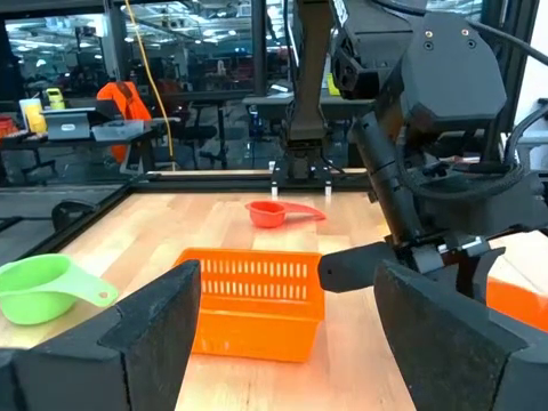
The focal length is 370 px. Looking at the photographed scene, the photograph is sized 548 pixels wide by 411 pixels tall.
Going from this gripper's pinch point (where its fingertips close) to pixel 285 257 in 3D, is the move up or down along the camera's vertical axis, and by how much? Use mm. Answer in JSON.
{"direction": "down", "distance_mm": 35}

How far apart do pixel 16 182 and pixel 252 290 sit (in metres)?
3.962

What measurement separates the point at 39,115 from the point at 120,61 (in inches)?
58.20

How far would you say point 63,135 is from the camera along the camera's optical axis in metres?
1.910

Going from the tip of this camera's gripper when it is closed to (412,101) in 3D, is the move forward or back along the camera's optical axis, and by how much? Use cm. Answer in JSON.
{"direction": "forward", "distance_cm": 12.7}

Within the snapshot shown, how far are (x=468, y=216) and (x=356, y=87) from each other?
4.98 inches

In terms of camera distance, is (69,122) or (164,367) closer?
(164,367)

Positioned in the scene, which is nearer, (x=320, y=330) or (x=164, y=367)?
(x=164, y=367)

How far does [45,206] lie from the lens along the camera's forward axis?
322.1 cm

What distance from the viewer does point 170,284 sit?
0.085m

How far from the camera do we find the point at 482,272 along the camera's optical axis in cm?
28.0

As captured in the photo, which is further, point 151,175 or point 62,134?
point 62,134

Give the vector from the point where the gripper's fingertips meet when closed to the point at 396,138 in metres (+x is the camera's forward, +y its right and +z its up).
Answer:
(0.166, 0.086, 0.069)

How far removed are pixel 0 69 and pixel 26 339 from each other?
3946 millimetres

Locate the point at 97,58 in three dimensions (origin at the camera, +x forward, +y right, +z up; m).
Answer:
(3.357, -1.652, 1.373)

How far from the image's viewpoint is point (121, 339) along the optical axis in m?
0.060

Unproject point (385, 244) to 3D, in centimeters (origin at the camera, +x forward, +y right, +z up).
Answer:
(27.6, 8.1, -2.9)

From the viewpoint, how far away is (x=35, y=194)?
139.15 inches

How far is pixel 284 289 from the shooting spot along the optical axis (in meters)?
0.402

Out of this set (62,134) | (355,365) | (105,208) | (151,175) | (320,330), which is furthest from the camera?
(62,134)

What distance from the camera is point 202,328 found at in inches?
12.26

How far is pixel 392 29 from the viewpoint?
0.270 m

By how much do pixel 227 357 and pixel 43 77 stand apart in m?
3.925

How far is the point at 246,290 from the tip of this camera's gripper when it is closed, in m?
0.309

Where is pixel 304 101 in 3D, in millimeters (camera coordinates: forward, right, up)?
(645, 51, 181)

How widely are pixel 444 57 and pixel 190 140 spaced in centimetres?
328.7

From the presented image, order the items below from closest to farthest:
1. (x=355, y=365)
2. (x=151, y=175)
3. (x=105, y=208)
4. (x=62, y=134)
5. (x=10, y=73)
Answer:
1. (x=355, y=365)
2. (x=105, y=208)
3. (x=151, y=175)
4. (x=62, y=134)
5. (x=10, y=73)
